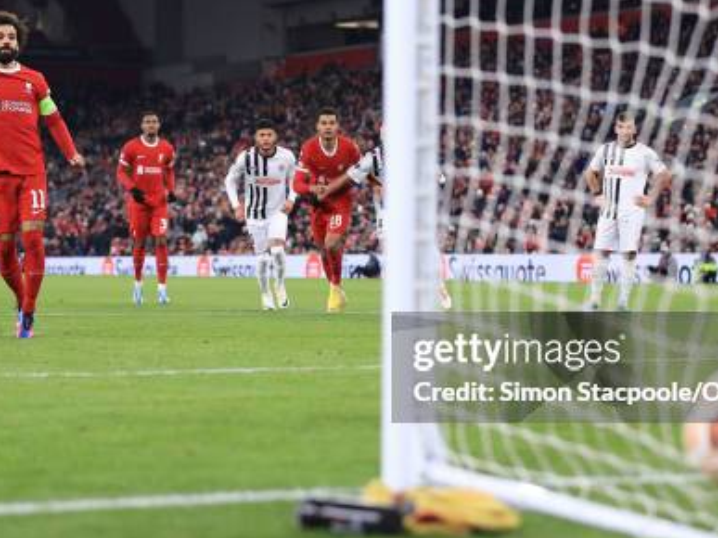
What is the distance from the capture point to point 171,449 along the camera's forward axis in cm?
543

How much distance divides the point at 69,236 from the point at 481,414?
112ft

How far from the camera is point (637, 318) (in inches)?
544

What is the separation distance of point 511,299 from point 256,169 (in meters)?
6.13

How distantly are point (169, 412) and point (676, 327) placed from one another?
677 cm

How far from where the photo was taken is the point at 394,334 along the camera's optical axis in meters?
4.48

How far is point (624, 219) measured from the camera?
1615cm

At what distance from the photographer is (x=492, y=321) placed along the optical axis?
1130cm

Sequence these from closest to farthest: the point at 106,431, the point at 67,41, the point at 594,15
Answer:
the point at 106,431
the point at 594,15
the point at 67,41

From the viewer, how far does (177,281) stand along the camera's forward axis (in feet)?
93.7

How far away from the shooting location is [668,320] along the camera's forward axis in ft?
43.8

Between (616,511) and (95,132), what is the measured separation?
44.6m

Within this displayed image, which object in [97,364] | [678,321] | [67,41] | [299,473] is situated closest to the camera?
[299,473]

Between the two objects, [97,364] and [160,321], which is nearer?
[97,364]

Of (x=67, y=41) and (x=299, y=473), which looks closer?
(x=299, y=473)

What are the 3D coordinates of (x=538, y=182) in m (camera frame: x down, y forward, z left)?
(-0.39, 6.98, -0.82)

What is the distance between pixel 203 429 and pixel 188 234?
108ft

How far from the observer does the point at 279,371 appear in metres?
8.51

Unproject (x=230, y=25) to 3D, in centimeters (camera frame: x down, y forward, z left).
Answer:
(-801, 4975, 420)

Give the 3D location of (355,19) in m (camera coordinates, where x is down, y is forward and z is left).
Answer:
(-7.48, 45.63, 0.11)

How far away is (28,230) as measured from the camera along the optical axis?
1129 cm

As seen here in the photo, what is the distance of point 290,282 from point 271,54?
22.5 meters

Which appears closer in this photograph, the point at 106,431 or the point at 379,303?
the point at 106,431
